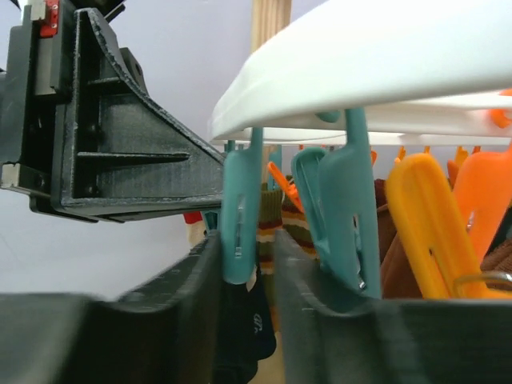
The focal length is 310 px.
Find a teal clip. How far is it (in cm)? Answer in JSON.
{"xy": [241, 192], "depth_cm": 12.2}
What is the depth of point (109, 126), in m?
0.15
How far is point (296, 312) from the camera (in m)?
0.07
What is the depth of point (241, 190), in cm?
12.2
